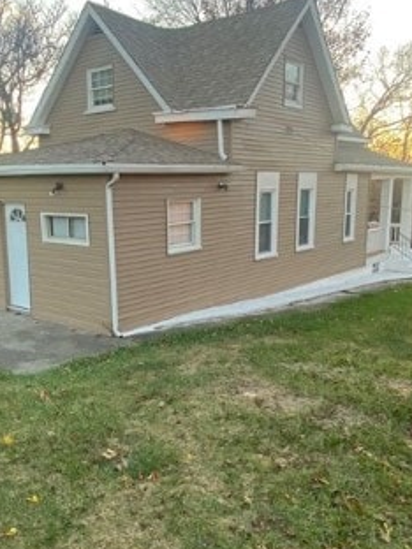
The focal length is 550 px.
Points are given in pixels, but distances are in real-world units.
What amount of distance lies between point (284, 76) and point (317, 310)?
5.54 metres

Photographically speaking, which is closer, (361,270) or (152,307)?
(152,307)

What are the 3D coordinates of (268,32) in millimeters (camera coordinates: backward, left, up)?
(-13311, -1385, 5652)

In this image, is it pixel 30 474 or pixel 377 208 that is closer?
pixel 30 474

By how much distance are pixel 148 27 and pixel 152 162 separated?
7.25m

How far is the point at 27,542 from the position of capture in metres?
3.63

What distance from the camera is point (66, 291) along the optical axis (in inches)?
395

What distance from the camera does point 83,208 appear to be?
9.36m

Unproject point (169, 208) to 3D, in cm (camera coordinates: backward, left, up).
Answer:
(-1028, 72, 121)

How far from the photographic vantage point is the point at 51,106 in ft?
47.9

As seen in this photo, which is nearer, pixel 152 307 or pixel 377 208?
pixel 152 307

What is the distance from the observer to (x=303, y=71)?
45.6 ft

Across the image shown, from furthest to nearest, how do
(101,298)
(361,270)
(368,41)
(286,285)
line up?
(368,41), (361,270), (286,285), (101,298)

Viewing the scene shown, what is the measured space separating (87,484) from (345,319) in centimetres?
761

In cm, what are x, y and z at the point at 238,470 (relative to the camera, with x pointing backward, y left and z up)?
(-467, -25, -167)

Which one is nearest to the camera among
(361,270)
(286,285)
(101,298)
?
(101,298)

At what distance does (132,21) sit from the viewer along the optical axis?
14.3 metres

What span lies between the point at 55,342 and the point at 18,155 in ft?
15.7

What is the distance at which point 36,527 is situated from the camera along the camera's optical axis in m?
3.81

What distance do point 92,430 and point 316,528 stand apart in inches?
95.4

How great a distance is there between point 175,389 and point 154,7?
24747mm

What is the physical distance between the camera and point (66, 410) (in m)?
5.88

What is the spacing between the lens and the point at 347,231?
16831mm
